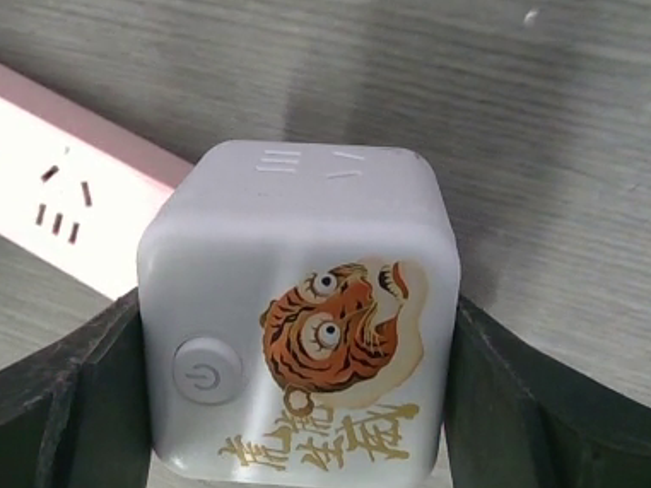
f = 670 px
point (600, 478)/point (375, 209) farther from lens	point (375, 209)
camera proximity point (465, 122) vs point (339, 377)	point (339, 377)
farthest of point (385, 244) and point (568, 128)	point (568, 128)
